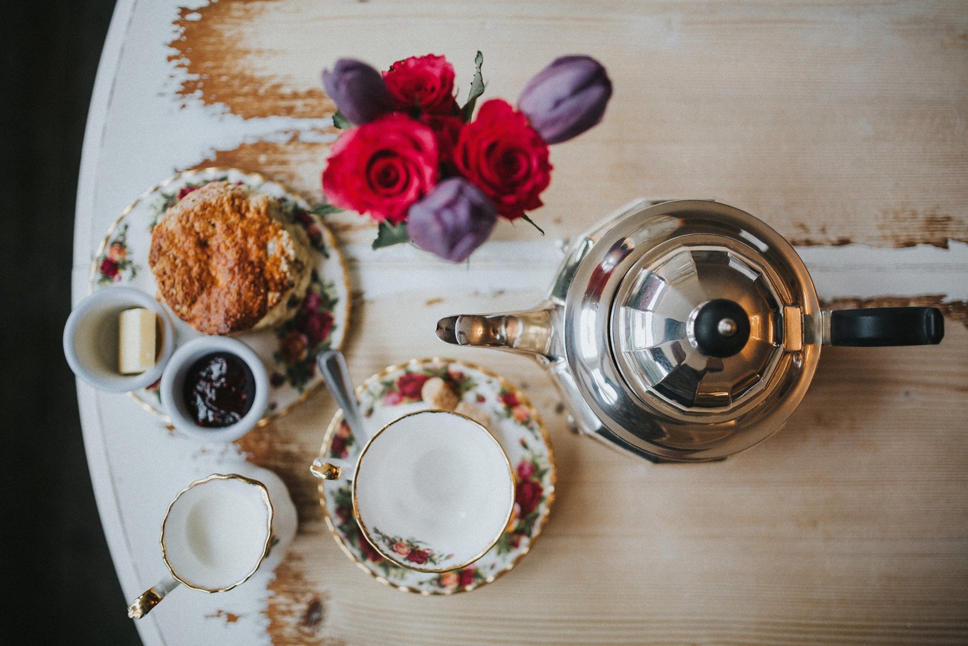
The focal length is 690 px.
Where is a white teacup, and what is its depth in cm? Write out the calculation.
Pixel: (430, 490)
Endpoints: (312, 469), (513, 505)
Size in pixels = sqrt((513 - 312)^2 + (505 - 469)^2) = 204 px
True size ≈ 12.2 cm
Depth = focal length * true size / size in pixels = 690 * 12.2 / 204 = 41.3 cm
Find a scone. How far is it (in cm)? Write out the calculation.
Pixel: (230, 260)
Endpoints: (152, 232), (305, 289)
Size in pixels = sqrt((305 - 152)^2 + (289 - 232)^2) = 163 px
True size ≈ 9.5 cm
Depth = focal length * true size / size in pixels = 690 * 9.5 / 163 = 40.2 cm
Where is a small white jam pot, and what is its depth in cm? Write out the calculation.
Pixel: (178, 384)
Endpoints: (161, 382), (268, 395)
Size in pixels = sqrt((268 - 161)^2 + (395 - 382)^2) = 108 px
True size ≈ 6.1 cm
Depth = focal length * true size / size in pixels = 690 * 6.1 / 108 = 39.0 cm
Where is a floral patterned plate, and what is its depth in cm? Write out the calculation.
Pixel: (266, 343)
Endpoints: (121, 215), (342, 345)
Size in pixels = sqrt((342 - 121)^2 + (345 - 215)^2) = 256 px
True size ≈ 16.0 cm
Depth = focal length * true size / size in pixels = 690 * 16.0 / 256 = 43.1 cm
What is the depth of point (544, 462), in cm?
42.9
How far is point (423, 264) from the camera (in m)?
0.443
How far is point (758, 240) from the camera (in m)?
0.338
